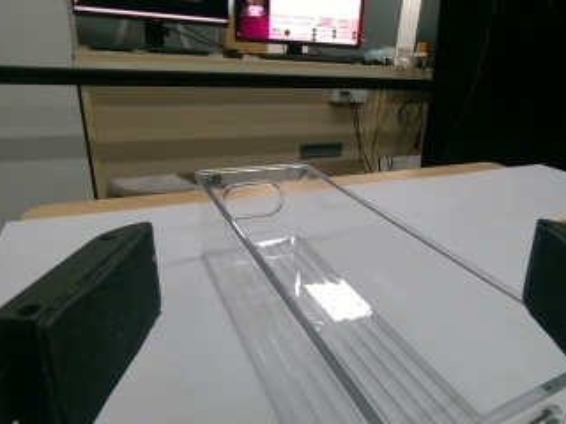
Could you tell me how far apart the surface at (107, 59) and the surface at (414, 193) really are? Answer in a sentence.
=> The distance from the surface at (107, 59) to the surface at (414, 193) is 1.152 metres.
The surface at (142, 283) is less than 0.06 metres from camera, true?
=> nope
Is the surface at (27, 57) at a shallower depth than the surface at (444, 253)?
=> nope
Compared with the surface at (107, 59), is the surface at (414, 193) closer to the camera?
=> yep
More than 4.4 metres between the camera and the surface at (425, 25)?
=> nope
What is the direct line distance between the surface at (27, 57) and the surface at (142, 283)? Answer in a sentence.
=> The surface at (142, 283) lies at a distance from the surface at (27, 57) of about 1.359 metres.
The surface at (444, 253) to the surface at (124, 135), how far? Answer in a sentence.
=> The 3D distance between the surface at (444, 253) and the surface at (124, 135) comes to 1.378 metres.
